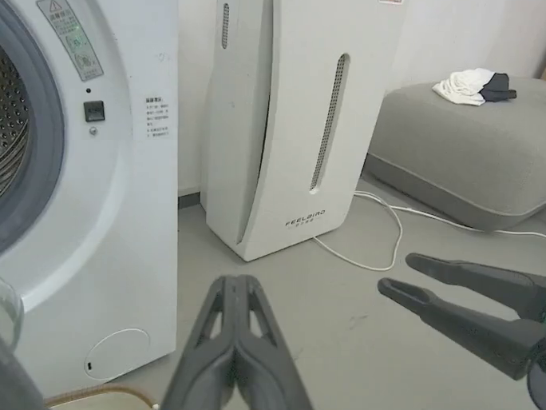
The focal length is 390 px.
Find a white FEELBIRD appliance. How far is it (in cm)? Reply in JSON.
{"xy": [306, 41], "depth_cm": 70.0}
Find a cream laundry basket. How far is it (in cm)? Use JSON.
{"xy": [114, 407], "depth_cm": 53.9}
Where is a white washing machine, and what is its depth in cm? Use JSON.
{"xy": [40, 203], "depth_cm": 45.8}
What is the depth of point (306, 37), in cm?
69.7
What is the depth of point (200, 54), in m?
0.961
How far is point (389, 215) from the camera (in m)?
1.305
